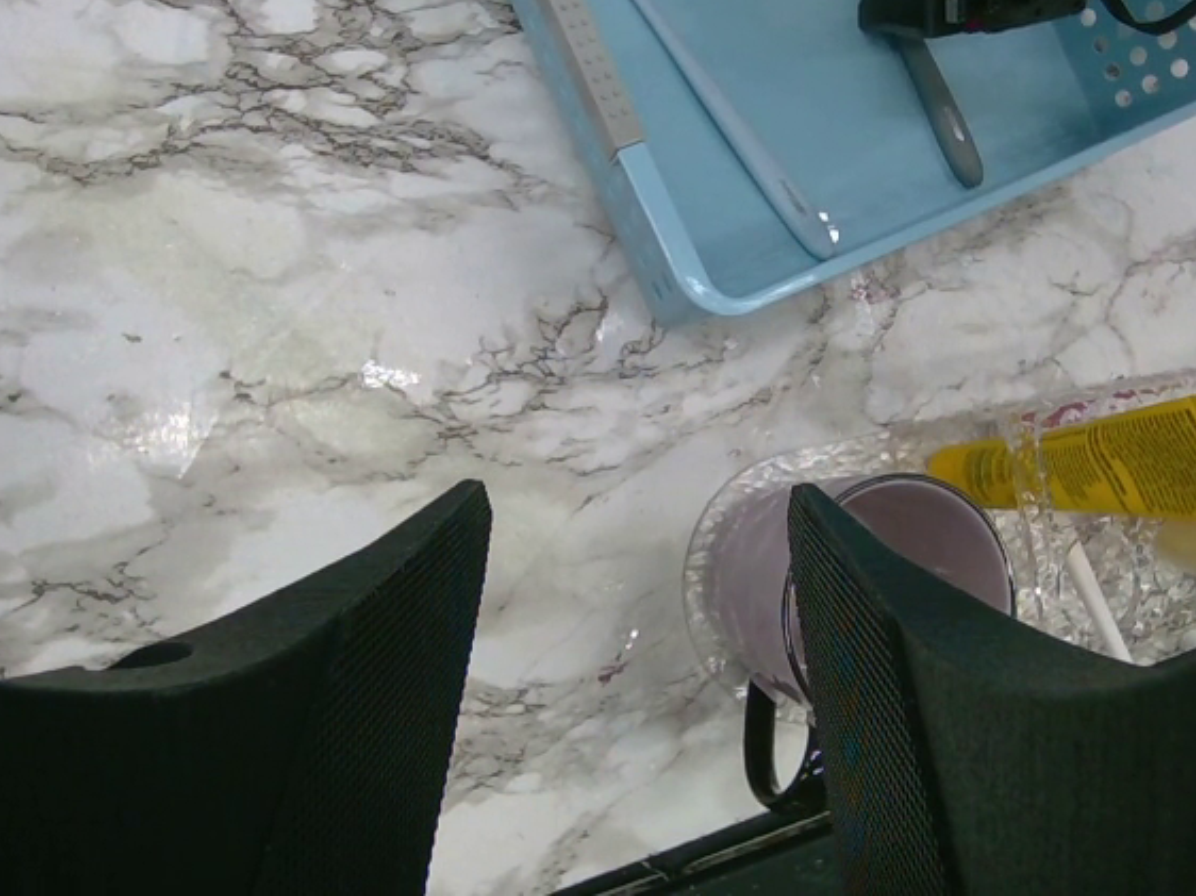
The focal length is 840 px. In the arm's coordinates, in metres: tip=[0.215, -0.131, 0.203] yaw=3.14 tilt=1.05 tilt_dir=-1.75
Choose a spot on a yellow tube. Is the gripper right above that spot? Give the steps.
Yellow tube: pixel (1116, 460)
Where the gripper would land: (517, 511)
Gap right in the image: about 0.183 m
Gap up in the image: about 0.015 m
Image right, in the arm's axes = (cos(yaw), sin(yaw)) = (cos(3.14), sin(3.14)) = (-1.000, 0.002)
Image up, in the arm's axes = (-sin(yaw), cos(yaw)) = (-0.002, -1.000)
Move = gap right * image right + gap up * image up = 0.183 * (-1.000, 0.002) + 0.015 * (-0.002, -1.000) = (-0.183, -0.015) m
New position = tip + move = (0.215, -0.131) + (-0.183, -0.015) = (0.032, -0.146) m
Length of the move = sqrt((-0.183)^2 + (-0.015)^2) = 0.184 m
Lined up (within 0.02 m)? 0.184 >= 0.02, so no
